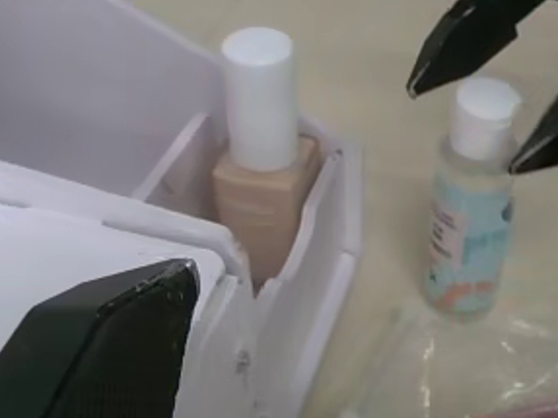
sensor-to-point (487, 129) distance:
25.0cm
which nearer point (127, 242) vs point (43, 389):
Point (43, 389)
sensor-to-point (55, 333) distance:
7.4cm
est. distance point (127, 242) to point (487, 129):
12.8cm
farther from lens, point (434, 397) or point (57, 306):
Point (434, 397)
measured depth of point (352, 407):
28.8cm
